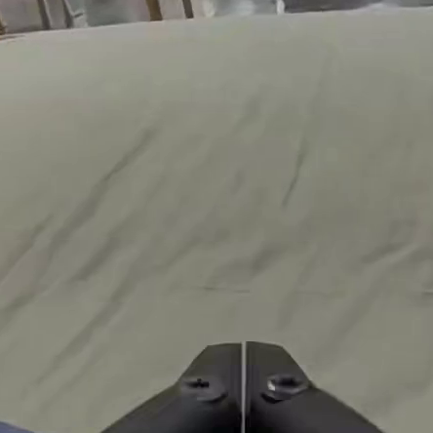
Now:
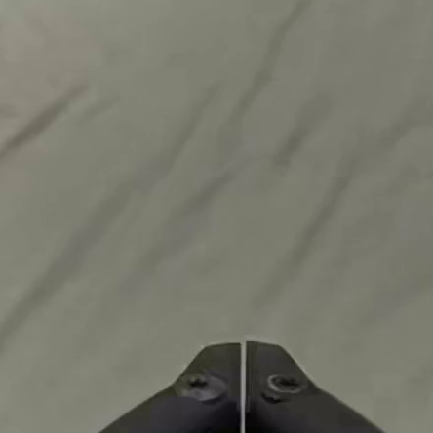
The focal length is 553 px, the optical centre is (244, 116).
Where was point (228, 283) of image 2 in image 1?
[17, 365]
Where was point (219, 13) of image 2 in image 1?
[72, 154]
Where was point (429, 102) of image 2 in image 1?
[211, 228]
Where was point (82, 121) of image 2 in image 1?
out of view
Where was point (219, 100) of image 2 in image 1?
[49, 228]
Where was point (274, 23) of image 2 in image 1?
[111, 163]
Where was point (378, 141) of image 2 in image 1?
[159, 261]
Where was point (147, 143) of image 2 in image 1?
out of view
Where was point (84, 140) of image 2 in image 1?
out of view
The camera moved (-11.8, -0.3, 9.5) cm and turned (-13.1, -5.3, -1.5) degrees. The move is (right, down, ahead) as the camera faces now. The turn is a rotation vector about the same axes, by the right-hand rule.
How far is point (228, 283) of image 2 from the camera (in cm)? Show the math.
In image 1: (17, 365)
Lens distortion: too large to triangulate
Depth by eye ≈ 28.5 cm
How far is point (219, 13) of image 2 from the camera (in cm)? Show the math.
In image 1: (72, 154)
Lens distortion: too large to triangulate
Depth by eye ≈ 54.6 cm
